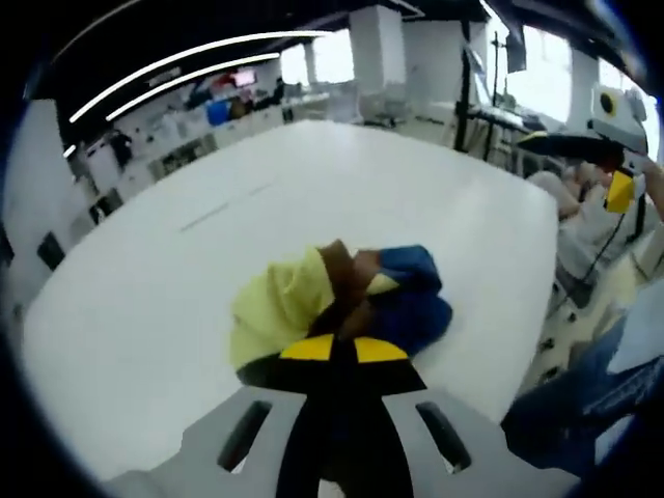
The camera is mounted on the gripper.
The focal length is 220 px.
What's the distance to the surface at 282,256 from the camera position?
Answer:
30.4cm
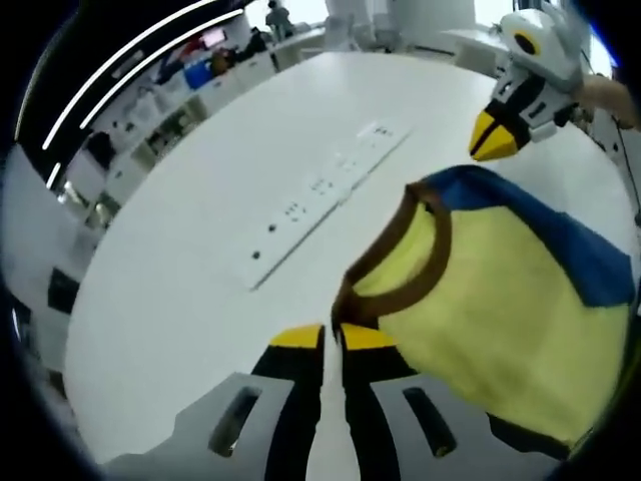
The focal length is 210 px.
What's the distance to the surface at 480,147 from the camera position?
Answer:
15.5cm
